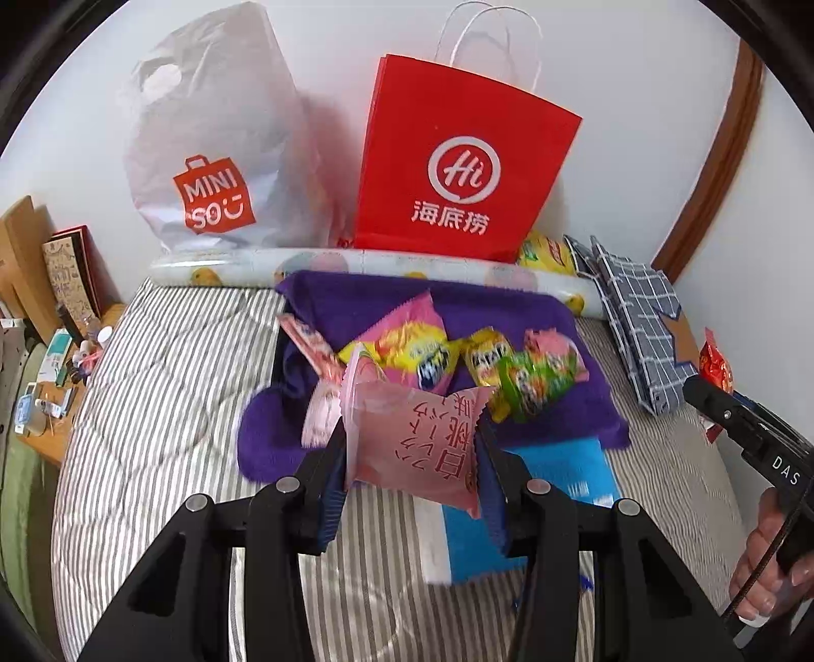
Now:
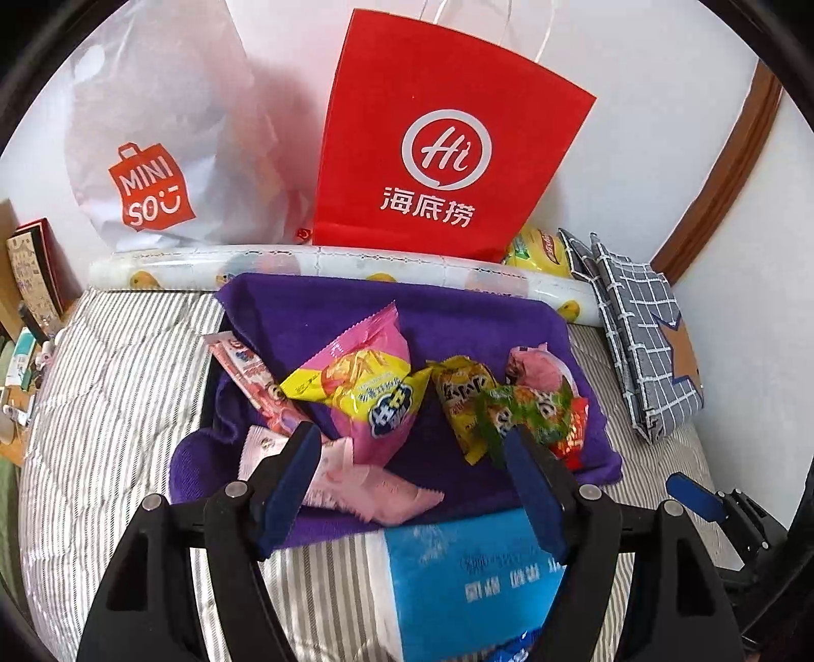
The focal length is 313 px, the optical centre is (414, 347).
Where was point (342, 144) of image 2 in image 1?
[380, 165]
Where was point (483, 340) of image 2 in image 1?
[501, 327]
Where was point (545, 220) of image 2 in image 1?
[550, 226]
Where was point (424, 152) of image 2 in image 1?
[445, 172]
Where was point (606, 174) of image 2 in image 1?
[602, 183]
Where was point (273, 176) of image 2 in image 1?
[320, 192]
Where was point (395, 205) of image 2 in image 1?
[423, 216]
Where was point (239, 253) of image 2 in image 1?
[296, 253]
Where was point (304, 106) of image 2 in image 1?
[342, 131]
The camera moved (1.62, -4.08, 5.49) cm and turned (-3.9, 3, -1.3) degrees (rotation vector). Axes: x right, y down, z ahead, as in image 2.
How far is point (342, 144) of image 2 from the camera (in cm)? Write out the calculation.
Match in image 1: (380, 165)
Lens distortion: too large to triangulate
Estimated depth: about 23.2 cm
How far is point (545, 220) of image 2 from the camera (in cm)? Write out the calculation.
Match in image 1: (550, 226)
Lens distortion: too large to triangulate
Estimated depth: about 44.7 cm
